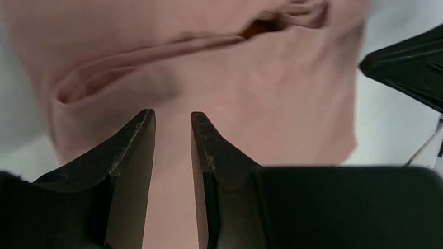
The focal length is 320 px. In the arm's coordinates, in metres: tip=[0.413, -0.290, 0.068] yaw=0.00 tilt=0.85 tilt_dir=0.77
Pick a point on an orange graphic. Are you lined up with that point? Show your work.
Orange graphic: at (258, 29)
Spot straight below the gripper: (146, 102)
Gap right in the picture ≈ 0.085 m
Gap up in the picture ≈ 0.029 m
Picture right, in the arm's axes = (cos(yaw), sin(yaw)) = (cos(0.00), sin(0.00)) = (1.000, 0.000)
Picture up, in the arm's axes = (-sin(yaw), cos(yaw)) = (0.000, 1.000)
Move = gap right × picture right + gap up × picture up = 0.085 × (1.000, 0.000) + 0.029 × (0.000, 1.000) = (0.085, 0.029) m
New position = tip + move = (0.413, -0.290) + (0.085, 0.029) = (0.498, -0.261) m
Distance to move = √(0.085² + 0.029²) = 0.090 m
Lined up (within 0.02 m)? 0.090 ≥ 0.02, so no
